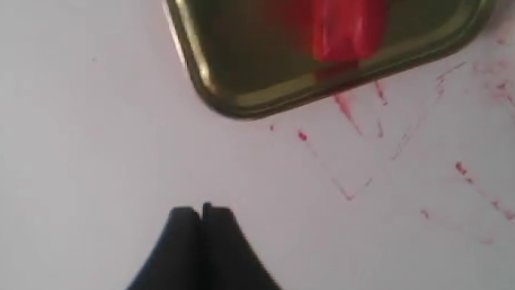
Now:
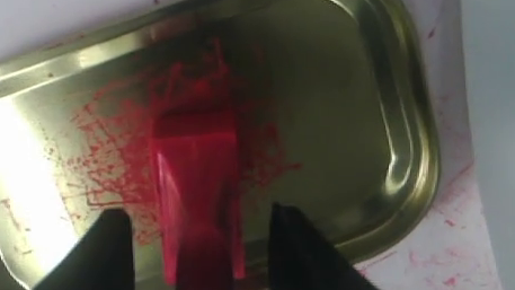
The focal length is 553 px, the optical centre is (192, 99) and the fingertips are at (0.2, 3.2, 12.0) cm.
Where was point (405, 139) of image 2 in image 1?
out of view
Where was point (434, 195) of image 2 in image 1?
[490, 17]
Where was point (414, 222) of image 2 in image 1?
[477, 31]
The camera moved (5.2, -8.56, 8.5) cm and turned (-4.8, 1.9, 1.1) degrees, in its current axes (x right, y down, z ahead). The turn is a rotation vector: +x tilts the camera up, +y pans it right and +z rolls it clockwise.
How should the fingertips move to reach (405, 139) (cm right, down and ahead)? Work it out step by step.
In image 1: out of view, so can't triangulate
Depth ≈ 15.4 cm
Right of the camera = (x - centre x) × depth / focal length = (405 - 192) × 15.4 / 553 = 5.9 cm
Down from the camera = (y - centre y) × depth / focal length = (139 - 99) × 15.4 / 553 = 1.1 cm
Offset = (right, down, depth) - fingertips = (5.9, 1.1, 15.4) - (0.2, 3.2, 12.0) = (5.7, -2.1, 3.4) cm
Would the fingertips close on that exact spot? no
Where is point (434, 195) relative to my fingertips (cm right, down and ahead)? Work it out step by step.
In image 1: (490, 17)
Lens distortion: small
Corrected for the turn = (490, 17) rotated by (4.8, -1.9, -1.1) degrees = (469, -35)
Shift in y = -35 - 195 = -230 px
Pixels from centre = -35 - 99 = -134 px
Depth = (focal length × move down - pixels from centre × move ahead) / shift = (553 × (-8.56) - (-134) × 8.5) / (-230) = (-4733.68 - (-1139)) / (-230) = -3594.68 / (-230) = 15.6 cm
Right of the camera = (x - centre x) × depth / focal length = (434 - 192) × 15.6 / 553 = 6.8 cm
Down from the camera = (y - centre y) × depth / focal length = (195 - 99) × 15.6 / 553 = 2.7 cm
Offset = (right, down, depth) - fingertips = (6.8, 2.7, 15.6) - (0.2, 3.2, 12.0) = (6.6, -0.5, 3.6) cm
Would the fingertips close on that exact spot? no
